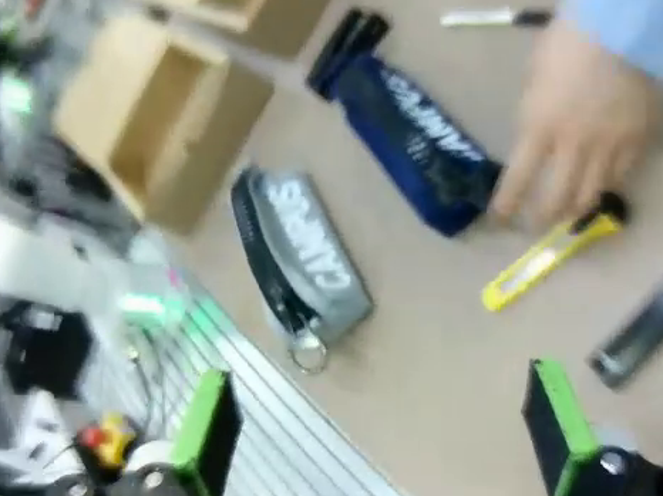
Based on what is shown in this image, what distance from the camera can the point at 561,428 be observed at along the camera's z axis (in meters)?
0.103

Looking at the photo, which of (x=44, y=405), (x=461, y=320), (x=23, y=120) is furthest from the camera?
(x=23, y=120)

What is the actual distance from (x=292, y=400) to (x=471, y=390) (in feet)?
1.166

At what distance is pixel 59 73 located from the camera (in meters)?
2.068

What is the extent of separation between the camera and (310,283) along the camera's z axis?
483 mm

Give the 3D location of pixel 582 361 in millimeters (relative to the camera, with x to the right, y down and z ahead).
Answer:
(200, 91, 375)

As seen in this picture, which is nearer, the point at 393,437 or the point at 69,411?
the point at 393,437

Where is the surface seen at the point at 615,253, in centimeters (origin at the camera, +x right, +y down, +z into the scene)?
(22.9, 0.5, 37.7)

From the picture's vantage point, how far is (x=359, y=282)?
1.677ft

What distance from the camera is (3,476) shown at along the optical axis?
0.713 meters

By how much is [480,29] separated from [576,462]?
511 millimetres

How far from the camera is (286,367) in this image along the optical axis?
1.830ft

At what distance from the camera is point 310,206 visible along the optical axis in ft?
1.847

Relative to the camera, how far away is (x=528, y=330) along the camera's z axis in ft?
1.343

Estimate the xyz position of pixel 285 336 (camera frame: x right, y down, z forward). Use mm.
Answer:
(-43, 82, 475)

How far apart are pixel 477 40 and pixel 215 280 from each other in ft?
1.423

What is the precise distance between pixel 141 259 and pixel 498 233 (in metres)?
0.793

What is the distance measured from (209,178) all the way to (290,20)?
0.783 ft

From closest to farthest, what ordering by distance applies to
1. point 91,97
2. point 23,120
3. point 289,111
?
point 289,111 < point 91,97 < point 23,120

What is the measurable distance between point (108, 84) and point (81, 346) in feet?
5.691

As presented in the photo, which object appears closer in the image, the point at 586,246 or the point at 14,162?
the point at 586,246

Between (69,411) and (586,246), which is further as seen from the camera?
(69,411)

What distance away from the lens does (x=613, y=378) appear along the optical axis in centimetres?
32.8
